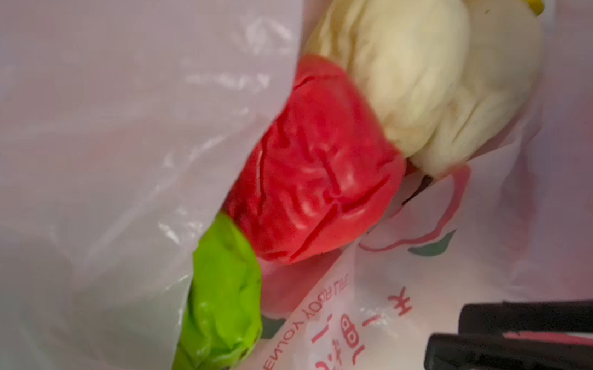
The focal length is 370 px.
<question>I need to know which is nearer the camera, the red fruit at x=319, y=177 or the surface at x=456, y=151.</question>
<answer>The red fruit at x=319, y=177</answer>
<question>I need to know which is nearer the camera, the surface at x=289, y=164 or the surface at x=418, y=1.</question>
<answer>The surface at x=289, y=164</answer>
<question>I need to know which is nearer the camera, the surface at x=316, y=211 or the surface at x=429, y=92.</question>
<answer>The surface at x=316, y=211</answer>
<question>What distance separates the surface at x=352, y=103 from the camera? (in cm) Round it.</question>
<answer>About 14cm</answer>
<question>Could you tell me how far apart the surface at x=456, y=151 and the surface at x=418, y=1 really are? (in cm) Round it.</question>
<answer>About 6cm</answer>
<question>What's the depth to the surface at x=358, y=133? (in cm) Round it.</question>
<answer>About 13cm</answer>
